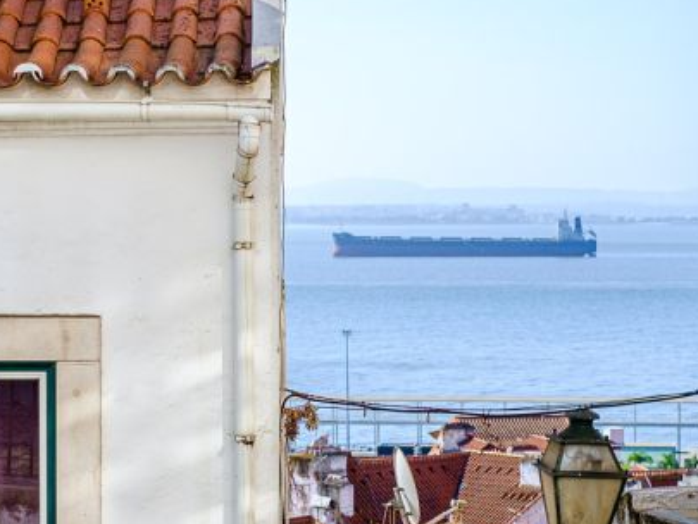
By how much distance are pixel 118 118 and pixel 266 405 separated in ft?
4.62

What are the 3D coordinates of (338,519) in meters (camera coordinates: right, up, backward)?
(-0.21, -5.30, -39.73)

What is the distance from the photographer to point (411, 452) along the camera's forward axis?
66097mm

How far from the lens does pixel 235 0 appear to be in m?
8.80

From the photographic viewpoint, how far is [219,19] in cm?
865

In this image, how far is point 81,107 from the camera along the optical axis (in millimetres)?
8197

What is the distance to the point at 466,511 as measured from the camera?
116ft

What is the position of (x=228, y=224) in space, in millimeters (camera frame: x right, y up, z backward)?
(-524, 161, -8383)

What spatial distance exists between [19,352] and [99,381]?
0.37 m

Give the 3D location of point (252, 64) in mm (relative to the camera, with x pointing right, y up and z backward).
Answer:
(-408, 832, -8168)

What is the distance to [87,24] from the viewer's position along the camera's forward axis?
864 cm

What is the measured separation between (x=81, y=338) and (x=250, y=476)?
0.96 m

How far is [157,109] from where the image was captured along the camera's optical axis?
8204mm

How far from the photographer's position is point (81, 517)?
838cm

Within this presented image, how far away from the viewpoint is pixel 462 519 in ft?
112
